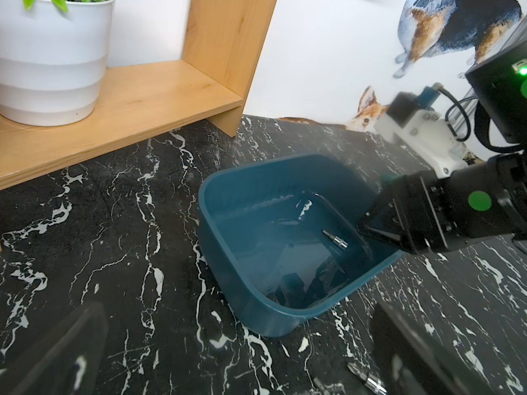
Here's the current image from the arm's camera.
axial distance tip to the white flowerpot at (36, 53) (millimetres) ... 172
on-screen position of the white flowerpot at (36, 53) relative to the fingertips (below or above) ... above
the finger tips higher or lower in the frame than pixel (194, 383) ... higher
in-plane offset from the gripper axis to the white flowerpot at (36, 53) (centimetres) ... left: 16.1; up: 5.6
